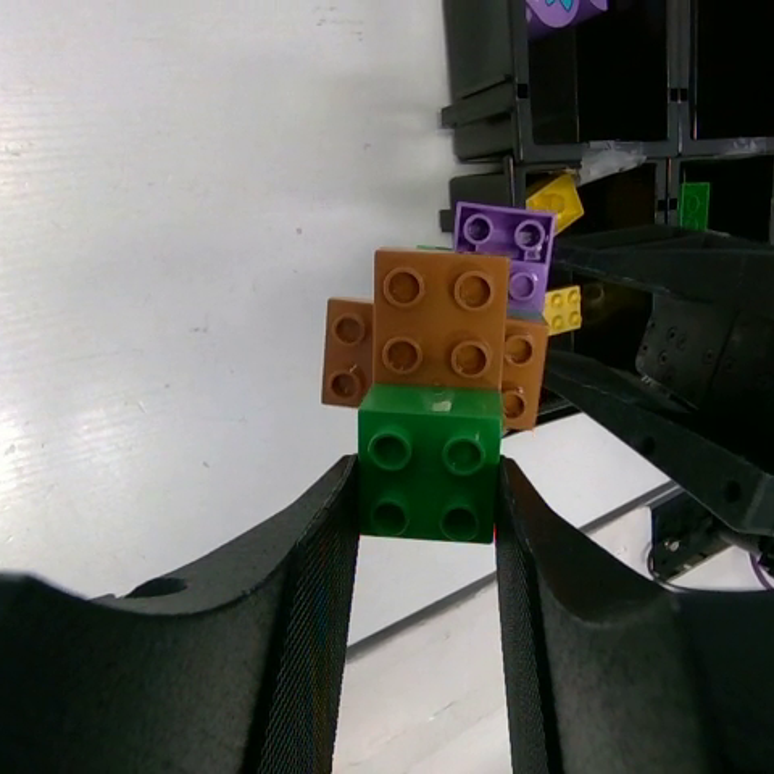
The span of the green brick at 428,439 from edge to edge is 30 millimetres.
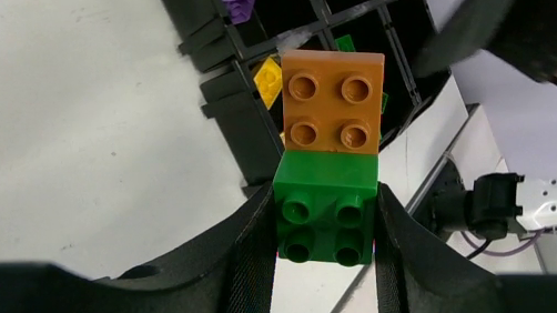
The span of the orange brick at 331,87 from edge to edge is 30 millimetres.
